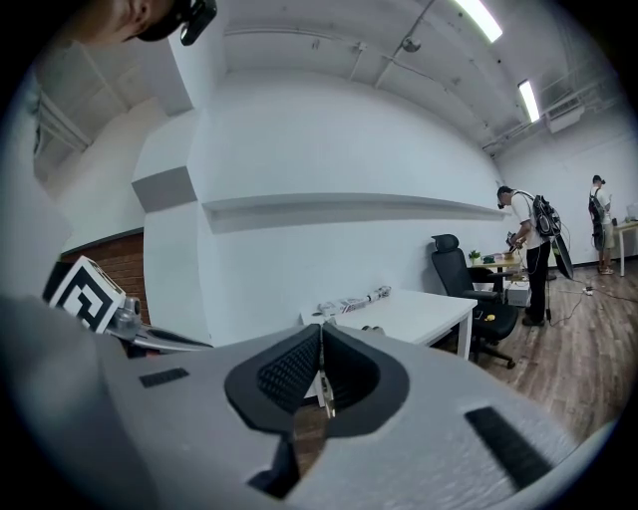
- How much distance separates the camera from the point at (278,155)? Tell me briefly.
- From where the picture was taken, the point at (278,155) is about 85.2 cm away.
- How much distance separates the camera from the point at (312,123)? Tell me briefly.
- From where the picture was taken, the point at (312,123) is about 94.1 cm away.
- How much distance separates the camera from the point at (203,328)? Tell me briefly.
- From where the picture was taken, the point at (203,328) is about 62.6 cm away.
